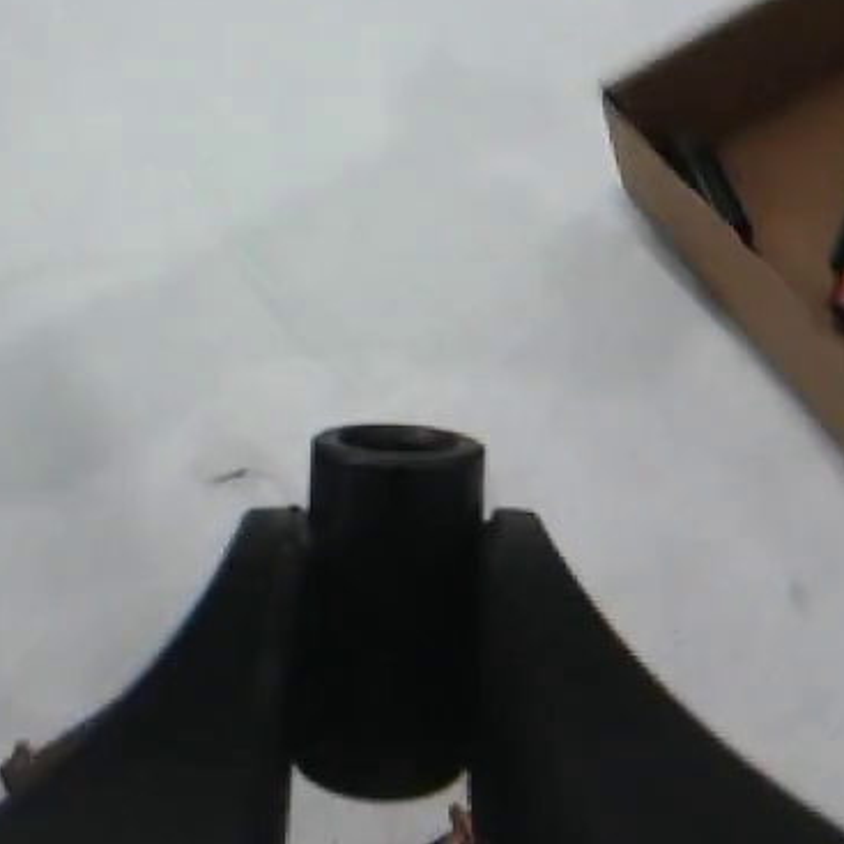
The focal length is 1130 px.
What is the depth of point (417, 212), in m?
0.418
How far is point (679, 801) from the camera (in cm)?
7.1
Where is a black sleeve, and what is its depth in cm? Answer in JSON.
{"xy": [394, 670], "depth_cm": 10.9}
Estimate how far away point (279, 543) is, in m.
0.110
